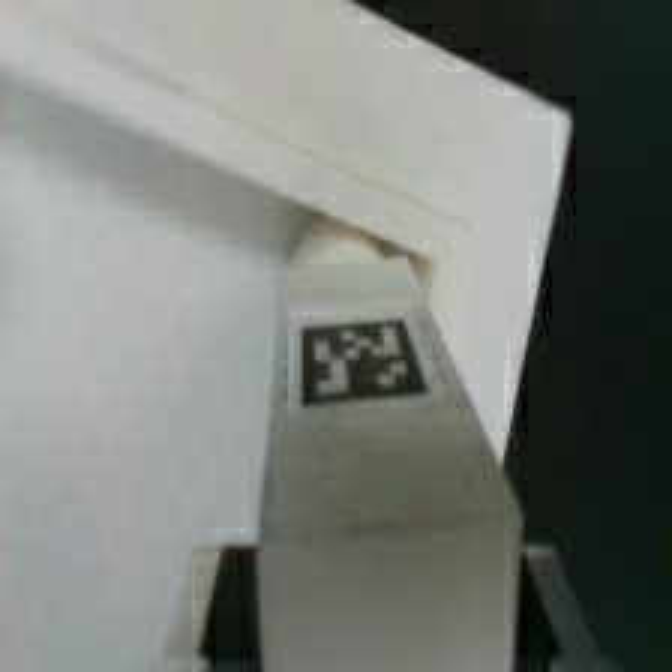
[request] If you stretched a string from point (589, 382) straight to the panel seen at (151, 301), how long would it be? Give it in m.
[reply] The distance separating point (589, 382) and the panel seen at (151, 301) is roughly 0.141 m.
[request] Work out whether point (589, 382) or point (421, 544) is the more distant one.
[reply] Between point (589, 382) and point (421, 544), the object deeper in the scene is point (589, 382).
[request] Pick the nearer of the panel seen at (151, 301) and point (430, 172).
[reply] In this photo, of the panel seen at (151, 301) and point (430, 172), the one closer to the camera is point (430, 172).
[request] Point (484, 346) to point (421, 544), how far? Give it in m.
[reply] The distance separating point (484, 346) and point (421, 544) is roughly 0.067 m.
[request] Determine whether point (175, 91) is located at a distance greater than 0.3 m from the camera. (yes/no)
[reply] No
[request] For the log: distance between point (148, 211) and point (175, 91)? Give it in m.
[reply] Measured in 3D, the distance from point (148, 211) to point (175, 91) is 0.037 m.
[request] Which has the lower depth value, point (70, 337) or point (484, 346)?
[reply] Looking at point (70, 337) and point (484, 346), the camera sits closer to point (484, 346).
